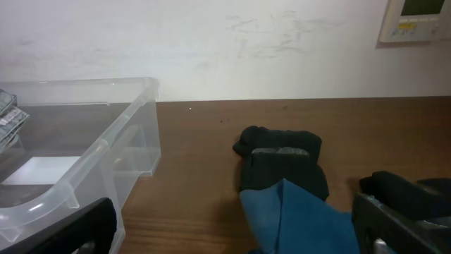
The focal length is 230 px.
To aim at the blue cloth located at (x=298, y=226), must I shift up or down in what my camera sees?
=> down
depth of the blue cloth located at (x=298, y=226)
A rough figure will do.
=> 8 in
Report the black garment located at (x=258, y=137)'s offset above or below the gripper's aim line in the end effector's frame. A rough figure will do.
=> down: 5 in
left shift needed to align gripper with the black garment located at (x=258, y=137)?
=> no
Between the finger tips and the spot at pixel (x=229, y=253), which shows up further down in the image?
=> the spot at pixel (x=229, y=253)
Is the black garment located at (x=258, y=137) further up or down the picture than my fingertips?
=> up
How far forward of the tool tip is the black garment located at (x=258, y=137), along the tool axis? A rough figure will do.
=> 11 in
